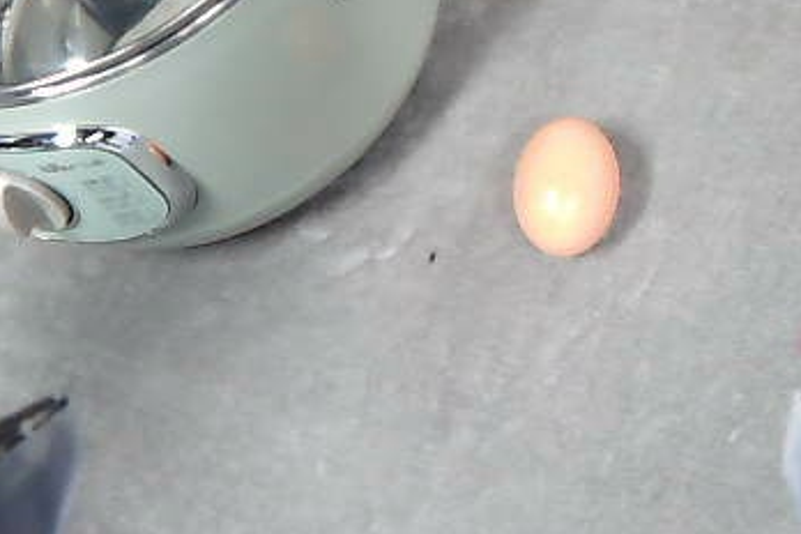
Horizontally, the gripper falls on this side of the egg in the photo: left
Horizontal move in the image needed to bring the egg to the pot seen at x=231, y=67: left.
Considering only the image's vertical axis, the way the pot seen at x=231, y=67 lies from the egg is up.
